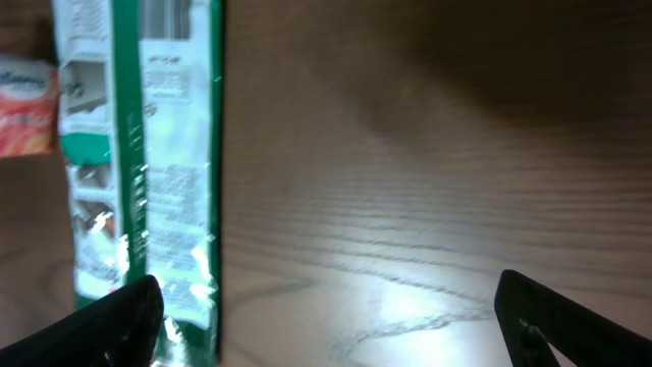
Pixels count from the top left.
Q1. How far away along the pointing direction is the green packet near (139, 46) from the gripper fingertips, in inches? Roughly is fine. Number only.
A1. 6

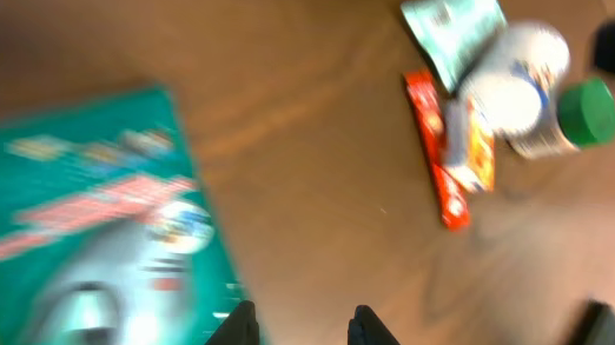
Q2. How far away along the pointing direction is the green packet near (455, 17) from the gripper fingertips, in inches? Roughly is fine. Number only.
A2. 13

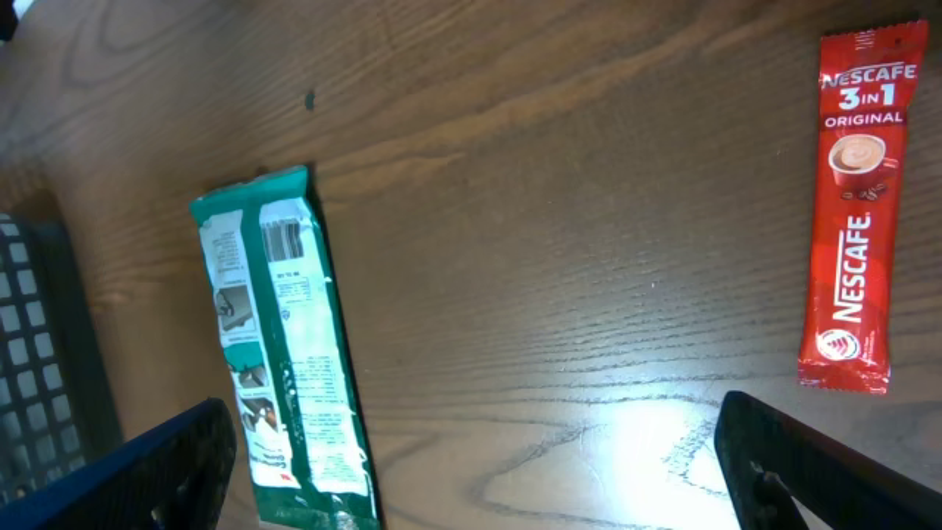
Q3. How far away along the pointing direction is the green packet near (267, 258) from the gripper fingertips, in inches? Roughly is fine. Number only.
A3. 11

